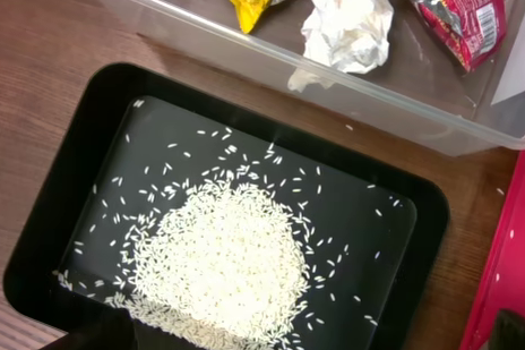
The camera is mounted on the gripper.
Operator: The black tray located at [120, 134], left of the hand or right of it?
Robot: Easy: left.
Operator: The yellow wrapper, left of the hand or right of it?
Robot: Easy: left.
Operator: How far forward until the jaws are level with the black tray (cm)?
Robot: Close to 20.7 centimetres.
Operator: Along the line the hand is pointing, how far ahead of the fingertips does the yellow wrapper lie (cm)?
Robot: Around 24.8 centimetres forward.
Operator: Where is the yellow wrapper vertically relative to where my hand is pointing, in the wrist camera image (cm)?
Robot: Nudge it 7.9 centimetres up.
